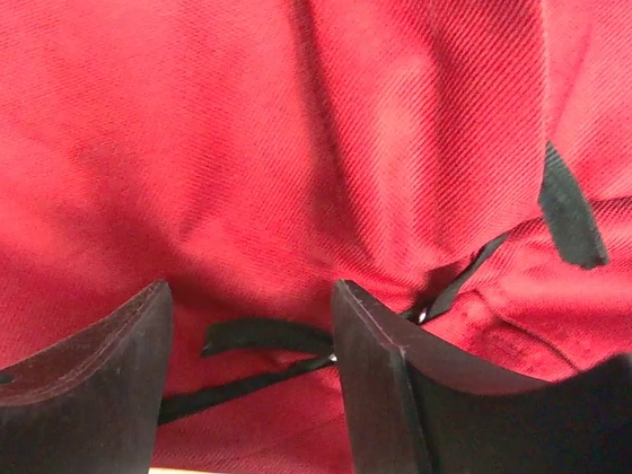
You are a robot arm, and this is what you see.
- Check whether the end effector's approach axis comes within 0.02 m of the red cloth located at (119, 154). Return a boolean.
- false
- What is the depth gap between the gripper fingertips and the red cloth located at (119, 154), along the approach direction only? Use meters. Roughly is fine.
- 0.02 m
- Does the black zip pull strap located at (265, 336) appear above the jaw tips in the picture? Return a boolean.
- false
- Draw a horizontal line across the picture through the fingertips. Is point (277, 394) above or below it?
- below
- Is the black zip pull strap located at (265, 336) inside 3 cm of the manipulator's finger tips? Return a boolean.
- true
